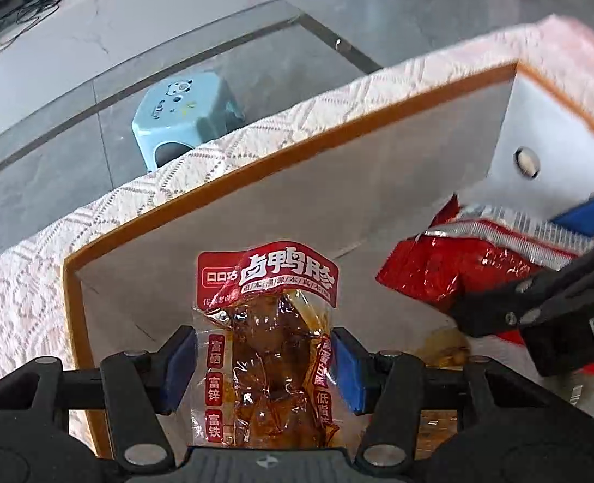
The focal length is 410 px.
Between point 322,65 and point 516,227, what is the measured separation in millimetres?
1053

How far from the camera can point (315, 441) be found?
0.428 feet

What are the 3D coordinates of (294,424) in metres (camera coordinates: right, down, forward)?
(0.000, 0.063, 0.132)

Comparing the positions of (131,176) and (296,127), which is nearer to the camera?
(296,127)

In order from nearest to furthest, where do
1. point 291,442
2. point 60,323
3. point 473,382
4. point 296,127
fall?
1. point 473,382
2. point 291,442
3. point 60,323
4. point 296,127

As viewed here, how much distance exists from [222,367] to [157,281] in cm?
9.1

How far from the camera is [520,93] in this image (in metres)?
0.226

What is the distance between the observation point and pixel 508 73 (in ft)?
0.719

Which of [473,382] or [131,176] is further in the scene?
[131,176]

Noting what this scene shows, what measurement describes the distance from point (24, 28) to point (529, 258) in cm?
151.1

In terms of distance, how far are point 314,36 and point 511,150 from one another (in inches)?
43.26

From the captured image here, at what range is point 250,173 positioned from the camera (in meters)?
0.195

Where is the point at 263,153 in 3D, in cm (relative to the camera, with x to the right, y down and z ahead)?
(-2.9, -7.8, 35.5)

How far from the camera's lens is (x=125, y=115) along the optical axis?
110.6 cm

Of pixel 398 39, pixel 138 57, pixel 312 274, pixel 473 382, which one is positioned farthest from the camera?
pixel 138 57

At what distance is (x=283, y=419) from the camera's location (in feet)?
0.433

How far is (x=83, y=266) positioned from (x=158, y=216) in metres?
0.046

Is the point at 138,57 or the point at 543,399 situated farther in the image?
the point at 138,57

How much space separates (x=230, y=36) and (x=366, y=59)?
1.604 ft

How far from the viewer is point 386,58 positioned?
3.540 feet

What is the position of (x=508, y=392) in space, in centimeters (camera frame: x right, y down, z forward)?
(5.0, 3.5, 8.2)

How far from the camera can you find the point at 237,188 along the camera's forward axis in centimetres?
19.7

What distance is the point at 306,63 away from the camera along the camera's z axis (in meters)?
1.112
